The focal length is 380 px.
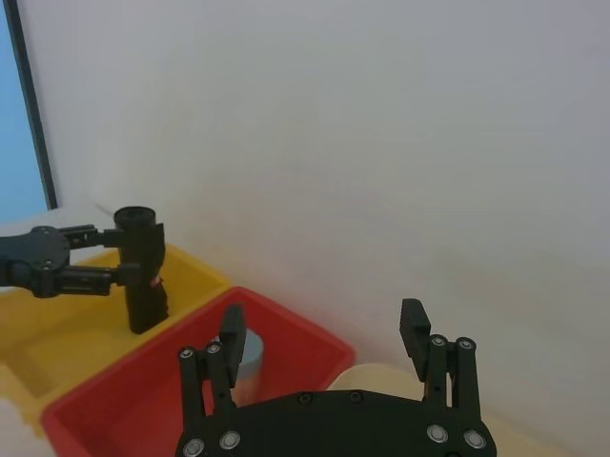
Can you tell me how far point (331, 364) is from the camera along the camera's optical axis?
0.431 metres

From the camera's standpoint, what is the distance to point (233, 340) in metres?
0.152

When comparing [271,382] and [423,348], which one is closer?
[423,348]

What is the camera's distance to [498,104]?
290mm

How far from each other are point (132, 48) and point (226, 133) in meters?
0.205

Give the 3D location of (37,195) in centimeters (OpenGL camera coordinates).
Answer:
(-69.2, 8.4, -95.3)

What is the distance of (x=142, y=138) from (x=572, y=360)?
61.2cm

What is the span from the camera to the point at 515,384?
1.159 ft

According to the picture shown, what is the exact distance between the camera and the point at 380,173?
0.374m

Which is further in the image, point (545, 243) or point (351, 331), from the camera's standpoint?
point (351, 331)

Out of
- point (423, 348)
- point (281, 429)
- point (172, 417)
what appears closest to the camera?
point (281, 429)

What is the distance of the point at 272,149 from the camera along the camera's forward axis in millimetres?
444

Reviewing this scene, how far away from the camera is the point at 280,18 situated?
14.87 inches

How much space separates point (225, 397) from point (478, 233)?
27.9 centimetres

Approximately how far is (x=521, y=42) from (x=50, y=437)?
1.564 feet

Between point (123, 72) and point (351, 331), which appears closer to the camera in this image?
point (351, 331)

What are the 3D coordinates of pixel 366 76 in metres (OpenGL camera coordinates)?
(0.055, 0.141, -0.347)

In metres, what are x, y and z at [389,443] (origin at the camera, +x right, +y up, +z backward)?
(0.022, -0.057, -0.099)

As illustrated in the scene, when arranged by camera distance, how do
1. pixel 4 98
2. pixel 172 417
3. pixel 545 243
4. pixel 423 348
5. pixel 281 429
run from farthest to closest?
pixel 4 98
pixel 172 417
pixel 545 243
pixel 423 348
pixel 281 429

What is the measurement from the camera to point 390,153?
1.183 feet

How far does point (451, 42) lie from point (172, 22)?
34.8 centimetres

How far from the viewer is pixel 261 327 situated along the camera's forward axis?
1.523ft

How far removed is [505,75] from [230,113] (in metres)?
0.305
